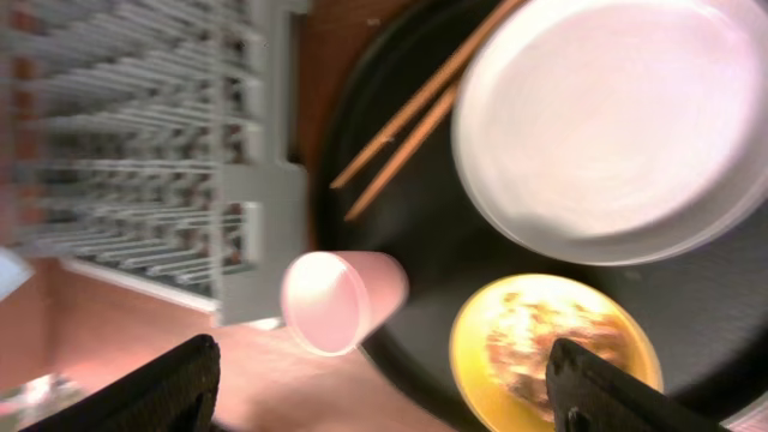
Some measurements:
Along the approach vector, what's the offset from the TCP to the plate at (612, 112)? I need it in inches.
Approximately 7.7 inches

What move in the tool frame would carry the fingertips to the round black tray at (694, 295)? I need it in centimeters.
Right by 19.8 centimeters, down by 7.7 centimeters and forward by 13.1 centimeters

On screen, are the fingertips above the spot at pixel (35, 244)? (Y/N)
N

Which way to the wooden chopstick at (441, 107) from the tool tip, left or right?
Right

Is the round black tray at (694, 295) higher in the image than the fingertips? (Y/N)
Y

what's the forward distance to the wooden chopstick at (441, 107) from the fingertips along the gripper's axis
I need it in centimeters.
Approximately 25.7 centimeters

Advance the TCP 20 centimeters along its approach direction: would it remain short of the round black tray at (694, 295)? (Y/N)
N

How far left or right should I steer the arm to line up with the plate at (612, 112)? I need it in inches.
Right by 6.1 inches

